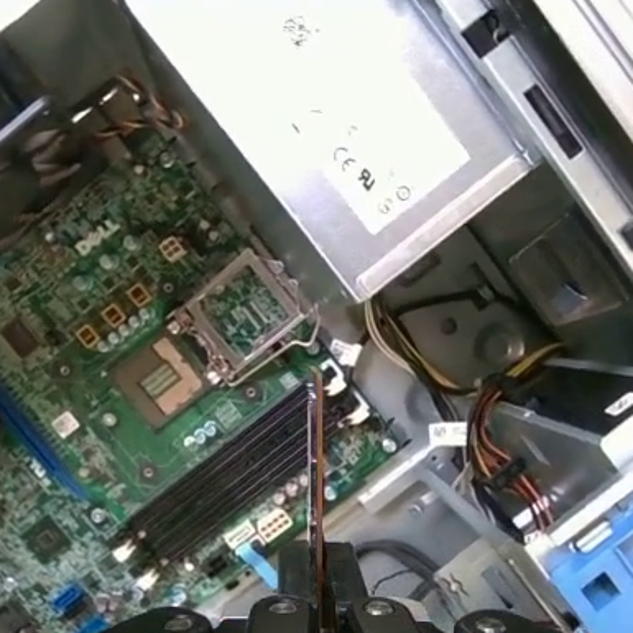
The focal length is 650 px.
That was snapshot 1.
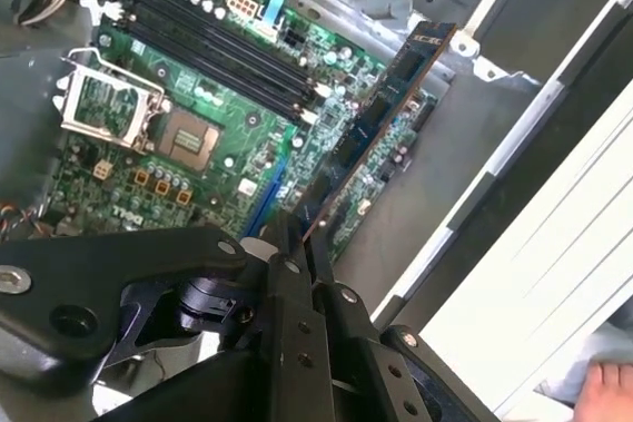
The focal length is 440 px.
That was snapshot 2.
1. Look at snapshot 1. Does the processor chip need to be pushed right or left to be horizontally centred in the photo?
Right
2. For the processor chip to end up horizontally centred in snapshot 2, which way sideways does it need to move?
Right
